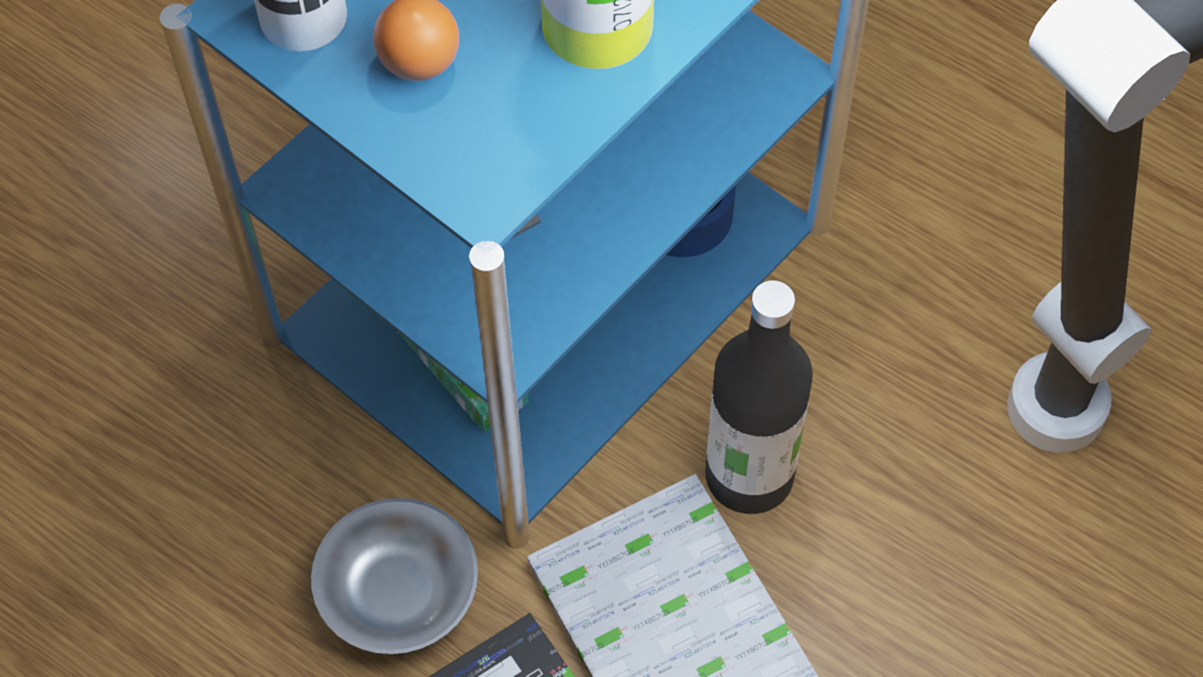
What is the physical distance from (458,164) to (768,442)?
394 mm

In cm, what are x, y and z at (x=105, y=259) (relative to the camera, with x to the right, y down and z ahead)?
(-44.7, -7.2, 186.9)

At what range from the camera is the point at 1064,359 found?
167.2 centimetres

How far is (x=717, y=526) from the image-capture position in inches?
67.79

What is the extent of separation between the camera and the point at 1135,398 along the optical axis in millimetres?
1796

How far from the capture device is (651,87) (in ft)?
4.573

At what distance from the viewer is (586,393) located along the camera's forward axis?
1794mm

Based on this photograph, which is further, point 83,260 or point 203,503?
point 83,260

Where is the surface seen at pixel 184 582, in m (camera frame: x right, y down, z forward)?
(-0.346, 0.202, 1.720)

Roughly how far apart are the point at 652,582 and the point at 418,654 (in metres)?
0.200

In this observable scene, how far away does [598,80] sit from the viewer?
1397 mm

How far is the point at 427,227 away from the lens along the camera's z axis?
1.609 metres

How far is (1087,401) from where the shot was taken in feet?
5.684

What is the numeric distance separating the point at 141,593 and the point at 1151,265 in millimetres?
926

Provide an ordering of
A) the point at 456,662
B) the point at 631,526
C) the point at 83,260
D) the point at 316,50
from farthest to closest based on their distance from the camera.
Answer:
the point at 83,260 → the point at 631,526 → the point at 456,662 → the point at 316,50

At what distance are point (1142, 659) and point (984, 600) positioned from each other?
0.439ft

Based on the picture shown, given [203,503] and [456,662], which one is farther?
[203,503]
